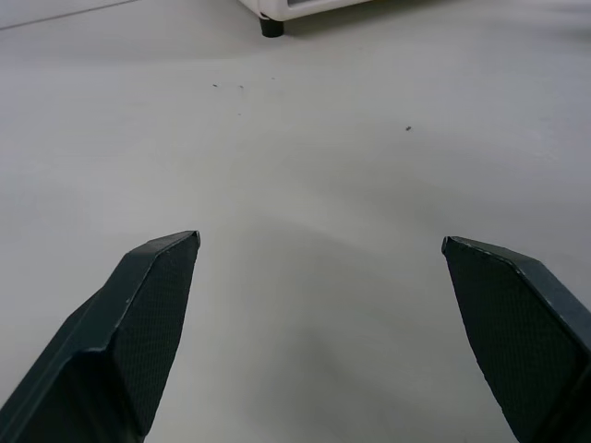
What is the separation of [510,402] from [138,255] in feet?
0.261

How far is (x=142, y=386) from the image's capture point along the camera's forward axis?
65 mm

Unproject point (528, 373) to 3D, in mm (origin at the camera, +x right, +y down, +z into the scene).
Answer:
(43, 28, 66)

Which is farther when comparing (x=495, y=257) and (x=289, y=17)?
(x=289, y=17)

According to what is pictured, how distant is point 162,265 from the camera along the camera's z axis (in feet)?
0.247

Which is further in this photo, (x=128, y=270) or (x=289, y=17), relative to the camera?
(x=289, y=17)

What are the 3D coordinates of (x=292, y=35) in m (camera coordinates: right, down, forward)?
(-0.003, -0.159, 0.307)

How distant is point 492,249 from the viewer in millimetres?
84

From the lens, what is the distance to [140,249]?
77 mm

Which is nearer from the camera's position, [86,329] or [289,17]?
[86,329]

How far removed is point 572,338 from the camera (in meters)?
0.058

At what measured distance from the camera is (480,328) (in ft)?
0.270

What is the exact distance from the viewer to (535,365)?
0.065 metres

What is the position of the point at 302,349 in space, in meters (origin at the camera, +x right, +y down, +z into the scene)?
(0.002, 0.041, 0.118)

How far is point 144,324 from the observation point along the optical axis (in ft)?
0.217

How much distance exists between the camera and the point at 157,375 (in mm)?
71

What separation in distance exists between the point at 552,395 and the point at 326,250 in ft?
0.319
